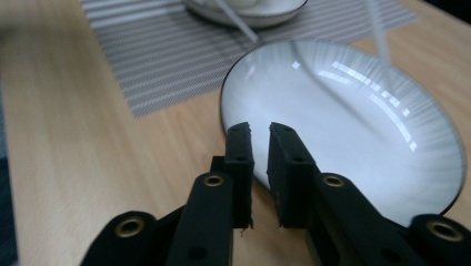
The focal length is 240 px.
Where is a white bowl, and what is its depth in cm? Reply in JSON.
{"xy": [373, 126], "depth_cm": 21.0}
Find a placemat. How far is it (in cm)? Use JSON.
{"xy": [172, 52], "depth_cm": 26.3}
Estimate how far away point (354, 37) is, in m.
0.321
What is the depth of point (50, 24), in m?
0.273
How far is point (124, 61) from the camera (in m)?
0.248
